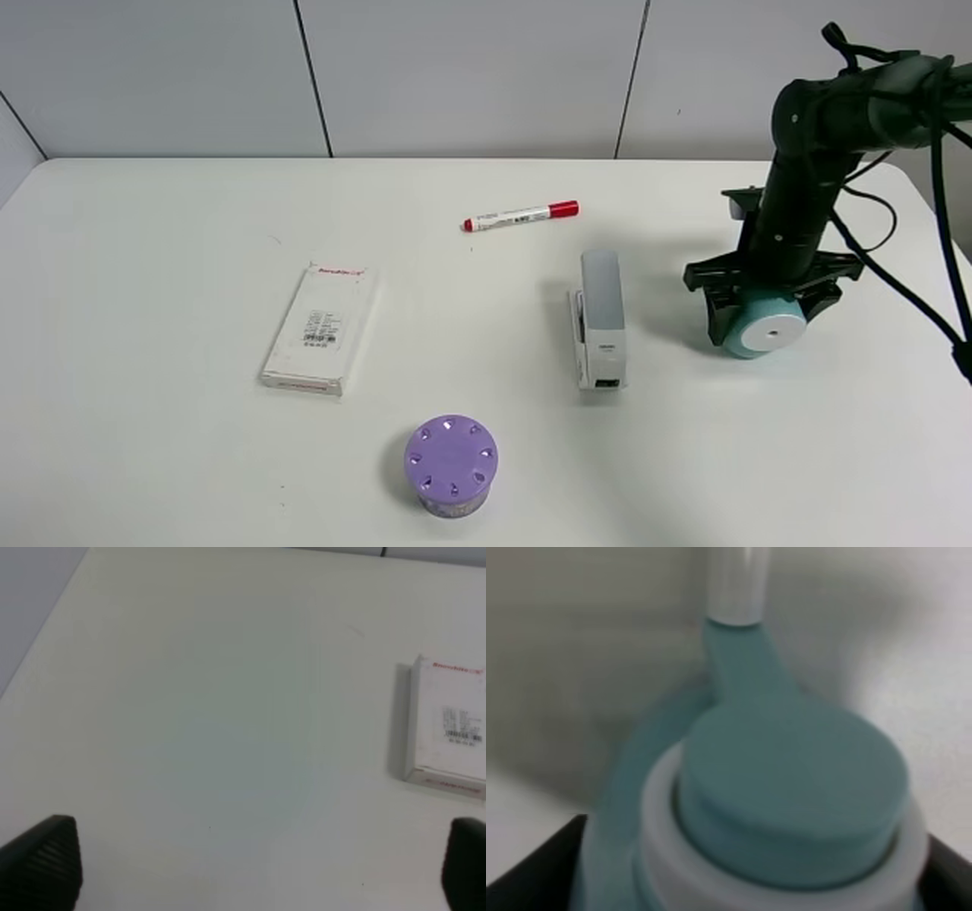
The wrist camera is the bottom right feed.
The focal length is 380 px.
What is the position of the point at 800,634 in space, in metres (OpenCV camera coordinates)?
(0.019, -0.022, 0.102)

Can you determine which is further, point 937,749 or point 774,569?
point 937,749

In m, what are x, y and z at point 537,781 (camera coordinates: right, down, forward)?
(-0.063, 0.022, 0.126)

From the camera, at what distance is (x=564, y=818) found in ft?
0.442

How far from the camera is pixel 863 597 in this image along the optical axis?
0.097 m

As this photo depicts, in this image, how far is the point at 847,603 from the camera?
0.320ft

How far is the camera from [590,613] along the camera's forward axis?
9.9 cm

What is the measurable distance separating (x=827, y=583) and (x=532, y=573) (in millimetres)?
72

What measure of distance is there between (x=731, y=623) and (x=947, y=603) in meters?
0.055

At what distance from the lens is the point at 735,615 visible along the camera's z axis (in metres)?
0.099

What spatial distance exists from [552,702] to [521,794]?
0.038m

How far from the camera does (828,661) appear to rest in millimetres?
105

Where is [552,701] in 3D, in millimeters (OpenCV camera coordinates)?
(-51, -4, 112)

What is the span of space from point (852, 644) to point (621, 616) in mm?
62

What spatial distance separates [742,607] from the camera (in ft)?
0.321

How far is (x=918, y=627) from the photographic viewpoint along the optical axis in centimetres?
10.0

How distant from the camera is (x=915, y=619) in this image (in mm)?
99

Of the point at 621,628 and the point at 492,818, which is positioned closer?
the point at 621,628

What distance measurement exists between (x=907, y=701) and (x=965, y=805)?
0.049 m

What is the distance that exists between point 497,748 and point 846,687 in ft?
0.350
